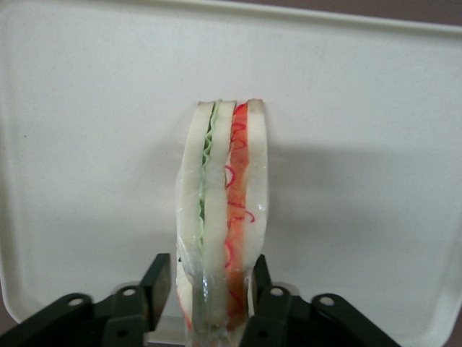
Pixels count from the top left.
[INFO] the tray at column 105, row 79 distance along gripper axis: 5 cm.
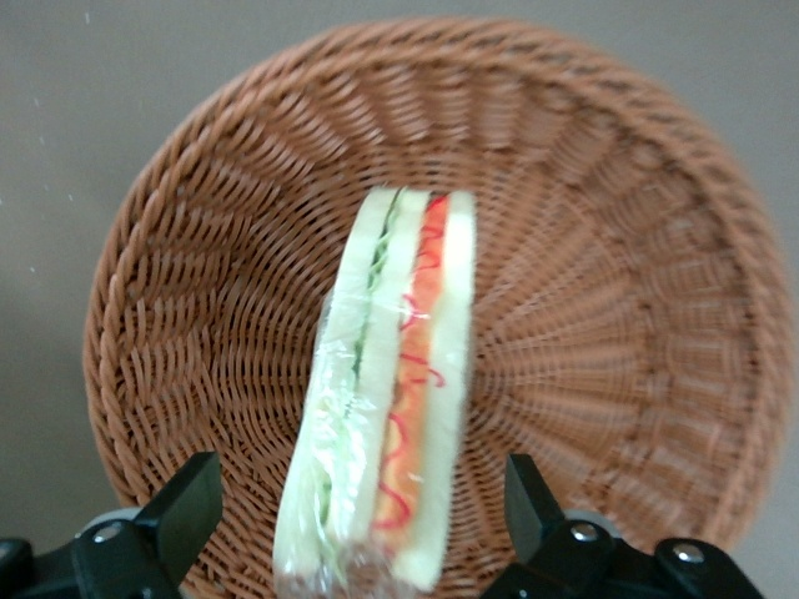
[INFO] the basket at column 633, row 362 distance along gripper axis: 8 cm.
